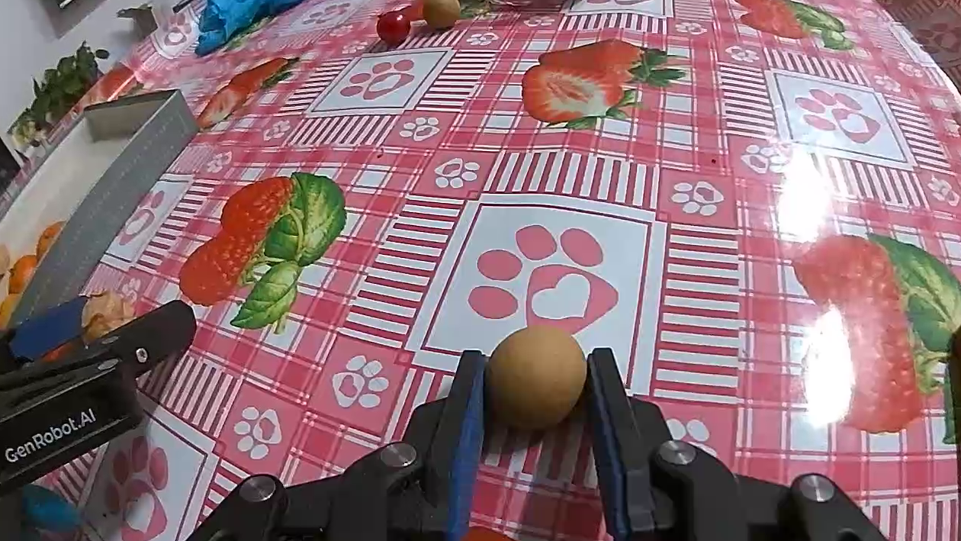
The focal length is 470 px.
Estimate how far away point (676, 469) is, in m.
0.069
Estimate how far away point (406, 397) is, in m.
0.131
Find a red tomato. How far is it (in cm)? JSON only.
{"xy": [393, 25], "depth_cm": 27.4}
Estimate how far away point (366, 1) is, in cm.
35.7
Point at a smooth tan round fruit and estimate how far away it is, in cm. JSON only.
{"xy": [536, 388], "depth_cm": 10.6}
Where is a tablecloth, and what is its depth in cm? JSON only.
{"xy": [699, 124], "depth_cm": 19.6}
